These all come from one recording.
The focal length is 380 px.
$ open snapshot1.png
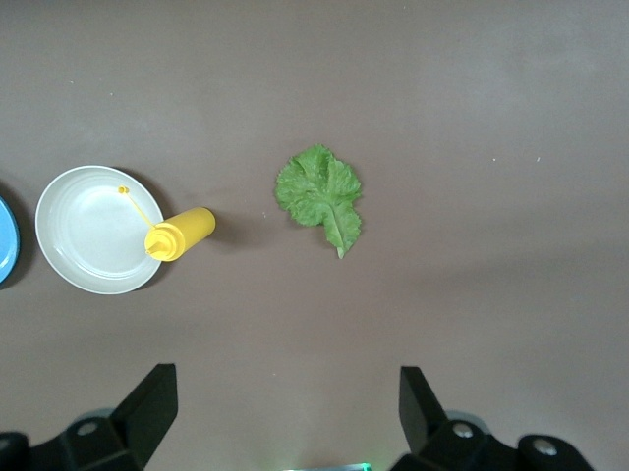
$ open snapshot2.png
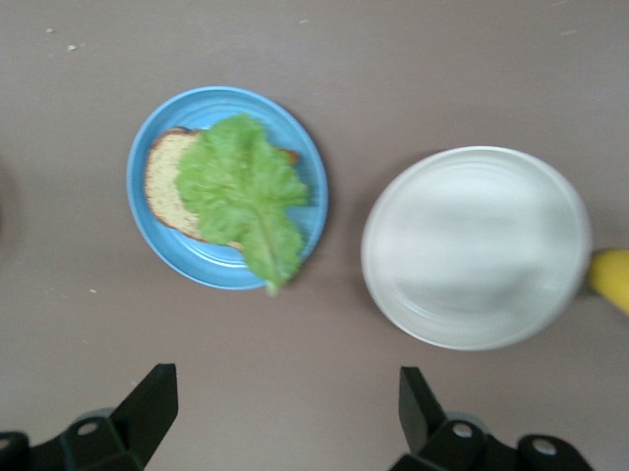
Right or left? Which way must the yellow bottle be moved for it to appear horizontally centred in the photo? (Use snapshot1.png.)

right

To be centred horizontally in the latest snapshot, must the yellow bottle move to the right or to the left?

left

